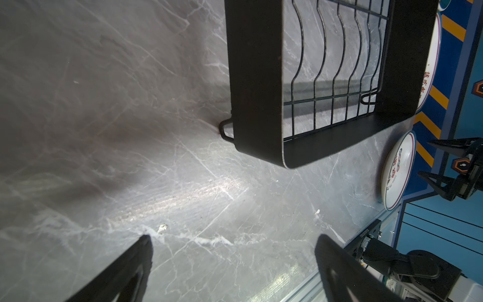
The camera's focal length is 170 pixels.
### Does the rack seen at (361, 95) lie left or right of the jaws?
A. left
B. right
B. right

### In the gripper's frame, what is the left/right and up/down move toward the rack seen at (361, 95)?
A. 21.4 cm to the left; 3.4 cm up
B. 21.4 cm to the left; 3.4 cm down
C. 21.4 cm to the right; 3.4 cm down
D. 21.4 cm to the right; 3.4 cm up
D. 21.4 cm to the right; 3.4 cm up

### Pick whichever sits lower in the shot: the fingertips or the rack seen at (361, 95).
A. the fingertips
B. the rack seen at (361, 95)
A. the fingertips

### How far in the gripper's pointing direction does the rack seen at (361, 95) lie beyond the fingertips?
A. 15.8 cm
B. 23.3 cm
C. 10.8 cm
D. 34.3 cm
B. 23.3 cm

